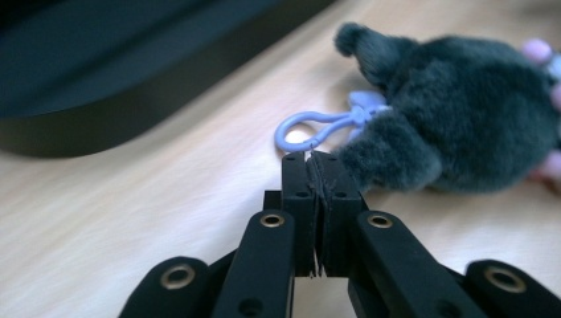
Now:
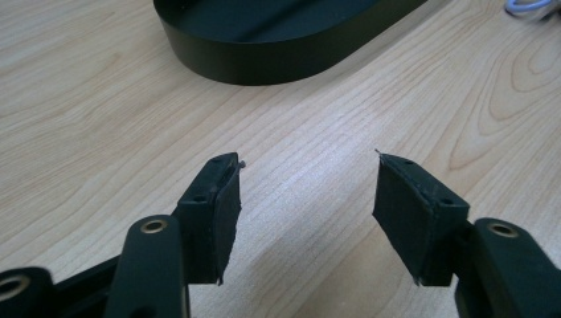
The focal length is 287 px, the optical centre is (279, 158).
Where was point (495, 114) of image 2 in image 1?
hidden
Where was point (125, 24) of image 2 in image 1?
out of view
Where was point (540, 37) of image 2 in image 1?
hidden
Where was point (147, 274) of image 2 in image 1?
on the gripper
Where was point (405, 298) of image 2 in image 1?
out of view
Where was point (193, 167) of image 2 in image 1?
out of view
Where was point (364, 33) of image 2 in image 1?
[191, 87]
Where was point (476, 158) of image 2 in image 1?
hidden
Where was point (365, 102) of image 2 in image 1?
[173, 190]
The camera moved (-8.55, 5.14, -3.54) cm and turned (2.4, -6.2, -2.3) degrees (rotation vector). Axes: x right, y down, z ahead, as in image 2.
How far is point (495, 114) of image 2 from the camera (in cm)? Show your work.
Same point in image 1: hidden, so can't triangulate
Depth by eye: about 15.7 cm
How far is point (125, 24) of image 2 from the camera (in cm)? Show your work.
Same point in image 1: out of view, so can't triangulate
Depth by eye: about 23.7 cm
